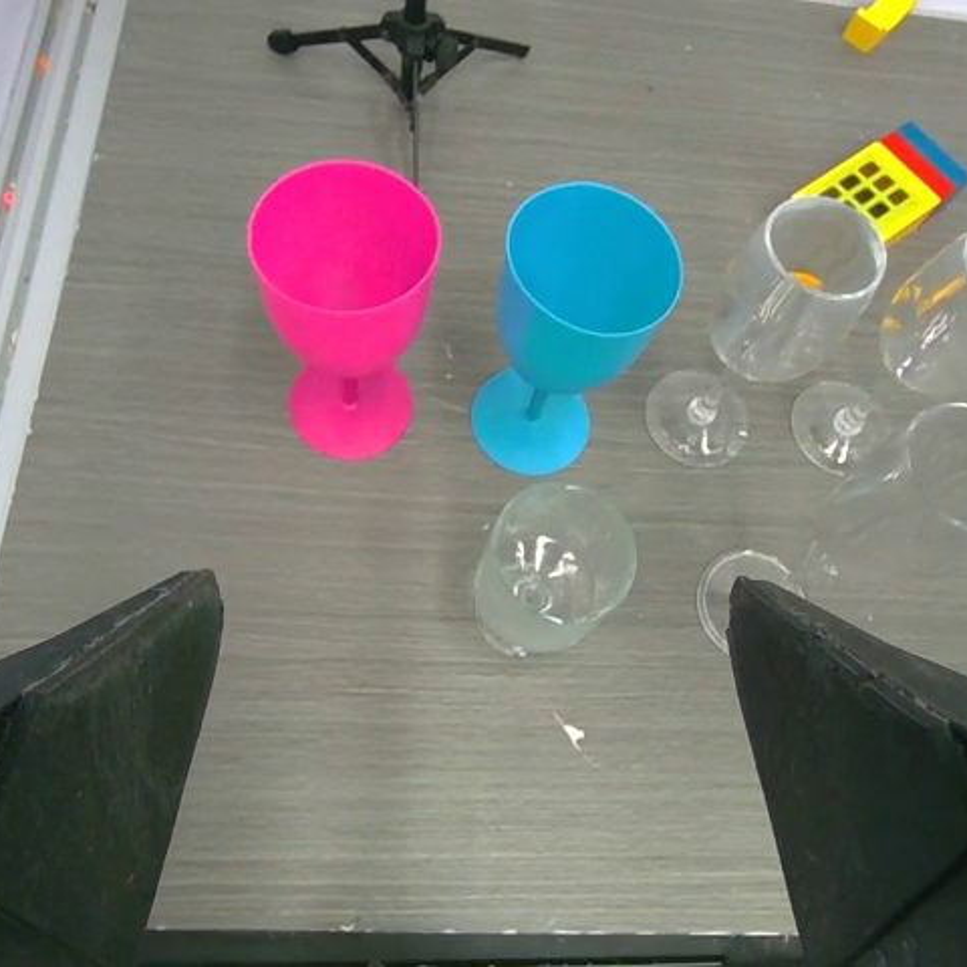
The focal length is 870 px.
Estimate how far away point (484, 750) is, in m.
0.468
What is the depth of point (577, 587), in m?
0.458
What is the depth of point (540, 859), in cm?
45.1
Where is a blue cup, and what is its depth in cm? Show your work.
Pixel: (591, 281)
Endpoints: (498, 316), (646, 346)
Size in the image = √((646 - 498)² + (346 - 316)²) = 151 px
True size ≈ 7.1 cm
Distance = focal length × true size / size in the image = 870 × 7.1 / 151 = 40.9 cm
